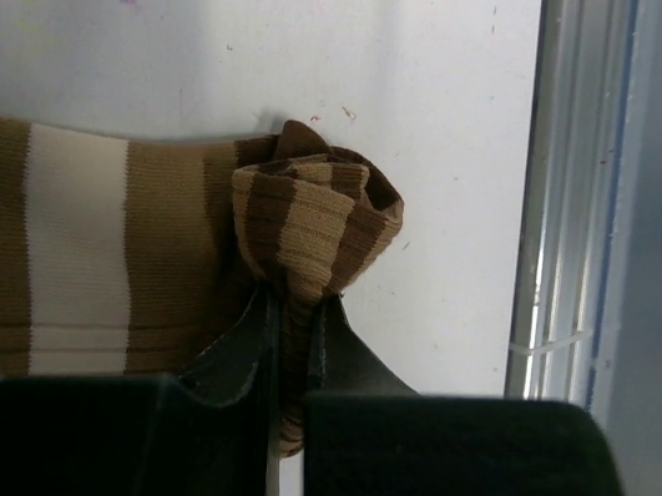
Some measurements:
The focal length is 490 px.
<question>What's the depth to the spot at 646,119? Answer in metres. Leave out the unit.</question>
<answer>0.295</answer>
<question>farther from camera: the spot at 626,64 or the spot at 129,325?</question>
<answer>spot at 626,64</answer>
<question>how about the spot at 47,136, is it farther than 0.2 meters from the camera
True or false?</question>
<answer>false</answer>
